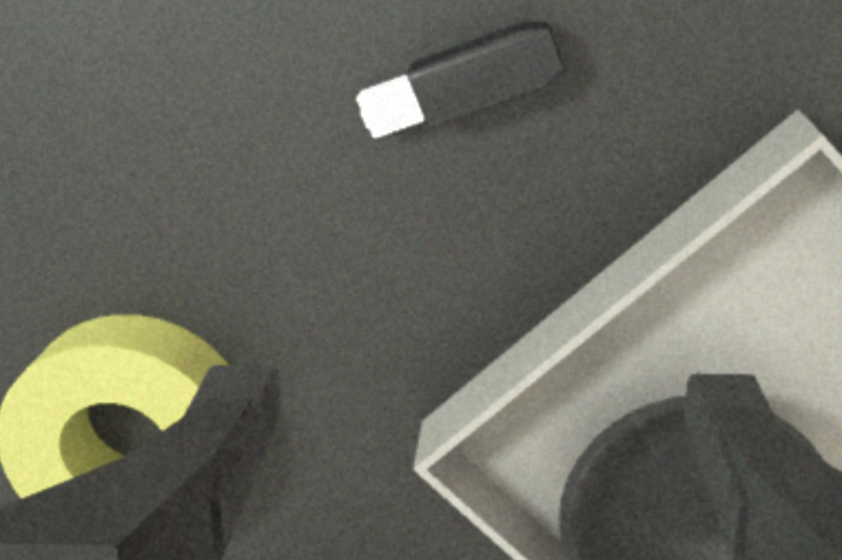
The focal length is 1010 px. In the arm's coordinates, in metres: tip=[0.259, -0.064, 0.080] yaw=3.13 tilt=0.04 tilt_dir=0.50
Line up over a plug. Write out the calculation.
Plug: at (466, 78)
Spot straight below the gripper: (510, 108)
Offset right in the image ~ -0.011 m
Offset up in the image ~ 0.011 m
Image right, in the arm's axes = (cos(yaw), sin(yaw)) = (cos(3.13), sin(3.13)) = (-1.000, 0.012)
Image up, in the arm's axes = (-sin(yaw), cos(yaw)) = (-0.012, -1.000)
Move = offset right * image right + offset up * image up = -0.011 * (-1.000, 0.012) + 0.011 * (-0.012, -1.000) = (0.011, -0.011) m
Goal = tip + move = (0.259, -0.064) + (0.011, -0.011) = (0.270, -0.075) m
Distance to move = sqrt(0.011**2 + (-0.011)**2) = 0.016 m
Lined up to begin with (within 0.02 m)? 0.016 < 0.02, so yes
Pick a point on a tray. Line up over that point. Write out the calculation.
Tray: at (820, 368)
Spot straight below the gripper: (510, 108)
Offset right in the image ~ 0.093 m
Offset up in the image ~ -0.074 m
Image right, in the arm's axes = (cos(yaw), sin(yaw)) = (cos(3.13), sin(3.13)) = (-1.000, 0.012)
Image up, in the arm's axes = (-sin(yaw), cos(yaw)) = (-0.012, -1.000)
Move = offset right * image right + offset up * image up = 0.093 * (-1.000, 0.012) + (-0.074) * (-0.012, -1.000) = (-0.092, 0.075) m
Goal = tip + move = (0.259, -0.064) + (-0.092, 0.075) = (0.167, 0.011) m
Distance to move = sqrt((-0.092)**2 + 0.075**2) = 0.119 m
Lined up to begin with (within 0.02 m)? 0.119 >= 0.02, so no
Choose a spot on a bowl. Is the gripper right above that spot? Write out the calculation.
Bowl: at (650, 521)
Spot straight below the gripper: (510, 108)
Offset right in the image ~ 0.046 m
Offset up in the image ~ -0.126 m
Image right, in the arm's axes = (cos(yaw), sin(yaw)) = (cos(3.13), sin(3.13)) = (-1.000, 0.012)
Image up, in the arm's axes = (-sin(yaw), cos(yaw)) = (-0.012, -1.000)
Move = offset right * image right + offset up * image up = 0.046 * (-1.000, 0.012) + (-0.126) * (-0.012, -1.000) = (-0.044, 0.127) m
Goal = tip + move = (0.259, -0.064) + (-0.044, 0.127) = (0.215, 0.063) m
Distance to move = sqrt((-0.044)**2 + 0.127**2) = 0.134 m
Lined up (within 0.02 m)? 0.134 >= 0.02, so no
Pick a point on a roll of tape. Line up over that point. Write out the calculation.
Roll of tape: at (96, 372)
Spot straight below the gripper: (510, 108)
Offset right in the image ~ -0.112 m
Offset up in the image ~ -0.075 m
Image right, in the arm's axes = (cos(yaw), sin(yaw)) = (cos(3.13), sin(3.13)) = (-1.000, 0.012)
Image up, in the arm's axes = (-sin(yaw), cos(yaw)) = (-0.012, -1.000)
Move = offset right * image right + offset up * image up = -0.112 * (-1.000, 0.012) + (-0.075) * (-0.012, -1.000) = (0.113, 0.074) m
Goal = tip + move = (0.259, -0.064) + (0.113, 0.074) = (0.372, 0.010) m
Distance to move = sqrt(0.113**2 + 0.074**2) = 0.135 m
Lined up to begin with (within 0.02 m)? 0.135 >= 0.02, so no
